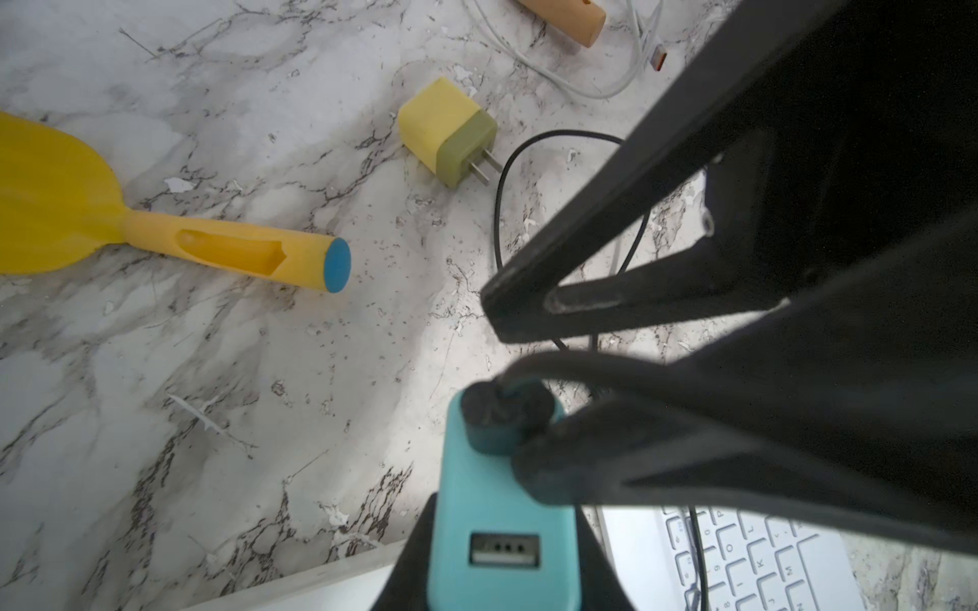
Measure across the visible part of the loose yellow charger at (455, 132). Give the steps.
Actual size ≈ 4.5 cm
Opposite edges: (424, 164), (480, 107)
Size in the image = √((480 − 424)² + (164 − 107)²) = 80 px
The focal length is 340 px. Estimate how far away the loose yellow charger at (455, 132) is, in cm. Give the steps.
Depth = focal length × actual size ÷ size in the image = 340 × 4.5 ÷ 80 = 19.1 cm
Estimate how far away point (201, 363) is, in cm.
16.8
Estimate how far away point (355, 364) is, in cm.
18.2
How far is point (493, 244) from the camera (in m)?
0.21
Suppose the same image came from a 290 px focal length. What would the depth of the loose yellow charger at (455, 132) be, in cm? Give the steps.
Depth = focal length × actual size ÷ size in the image = 290 × 4.5 ÷ 80 = 16.3 cm
